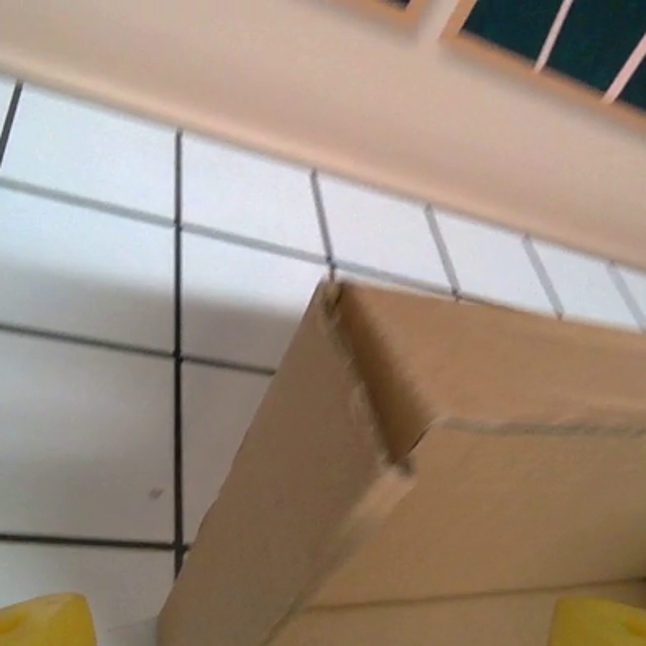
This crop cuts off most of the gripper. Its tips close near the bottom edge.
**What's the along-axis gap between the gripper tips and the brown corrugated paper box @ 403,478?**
0.9 inches ahead.

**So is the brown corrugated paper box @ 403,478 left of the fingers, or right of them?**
My answer: right.

